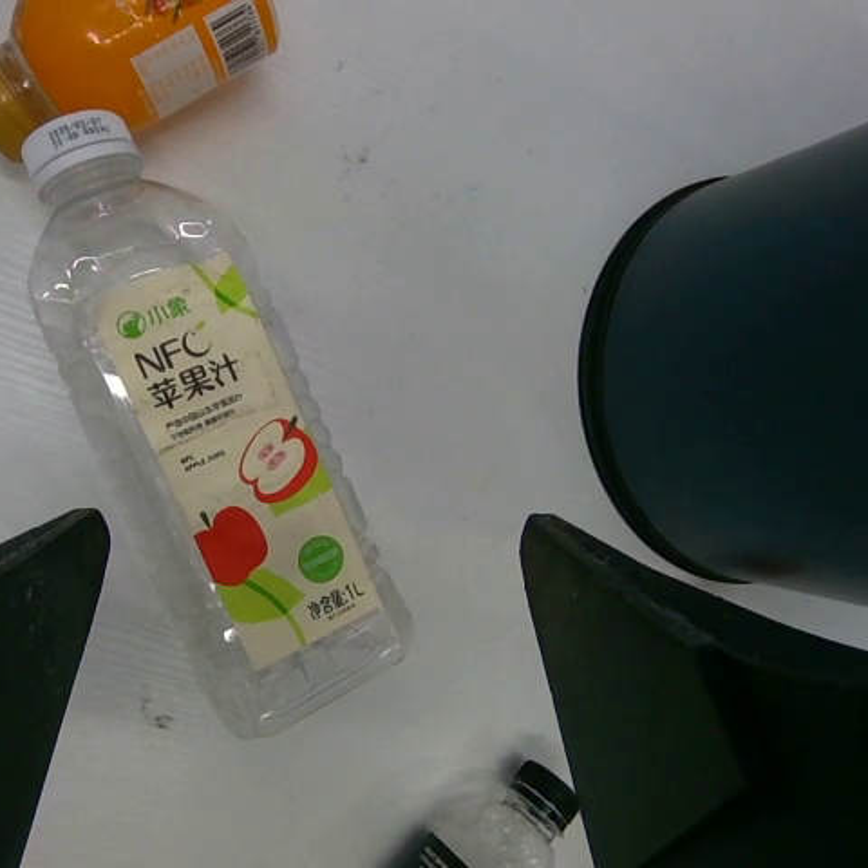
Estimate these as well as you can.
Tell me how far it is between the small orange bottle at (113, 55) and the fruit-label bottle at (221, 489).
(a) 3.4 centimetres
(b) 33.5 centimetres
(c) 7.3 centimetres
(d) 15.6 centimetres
d
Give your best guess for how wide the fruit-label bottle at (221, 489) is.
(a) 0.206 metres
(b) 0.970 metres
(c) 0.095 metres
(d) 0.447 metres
c
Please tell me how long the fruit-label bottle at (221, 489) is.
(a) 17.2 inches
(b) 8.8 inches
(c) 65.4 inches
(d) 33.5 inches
b
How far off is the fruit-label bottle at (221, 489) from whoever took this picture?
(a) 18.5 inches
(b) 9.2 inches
b
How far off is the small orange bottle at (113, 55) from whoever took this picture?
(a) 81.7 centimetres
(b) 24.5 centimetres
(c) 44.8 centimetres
b
